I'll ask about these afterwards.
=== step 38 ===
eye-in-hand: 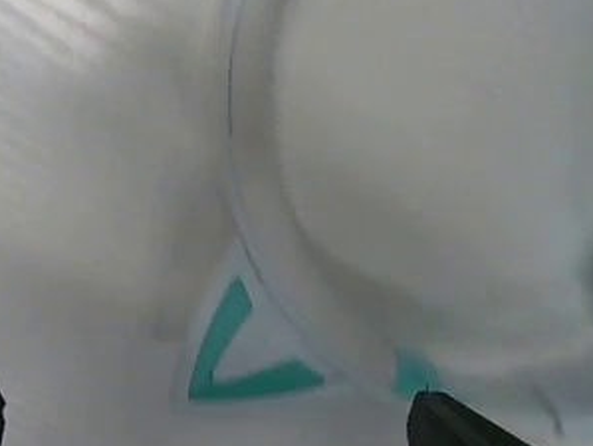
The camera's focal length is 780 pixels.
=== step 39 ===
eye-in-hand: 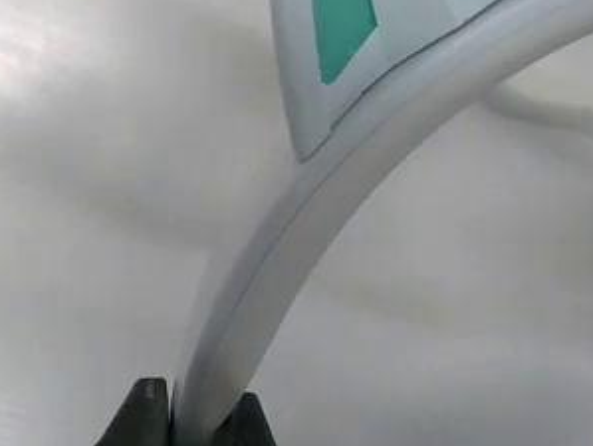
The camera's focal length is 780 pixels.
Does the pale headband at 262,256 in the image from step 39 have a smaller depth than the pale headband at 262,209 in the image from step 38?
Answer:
Yes
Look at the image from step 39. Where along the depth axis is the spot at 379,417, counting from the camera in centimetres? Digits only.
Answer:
32.6
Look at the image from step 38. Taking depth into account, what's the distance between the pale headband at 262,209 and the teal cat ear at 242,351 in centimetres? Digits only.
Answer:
4.2
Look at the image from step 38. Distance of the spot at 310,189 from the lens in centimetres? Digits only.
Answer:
22.3
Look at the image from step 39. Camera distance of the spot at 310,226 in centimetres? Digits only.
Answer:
11.1
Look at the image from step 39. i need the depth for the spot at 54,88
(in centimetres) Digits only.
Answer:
27.2
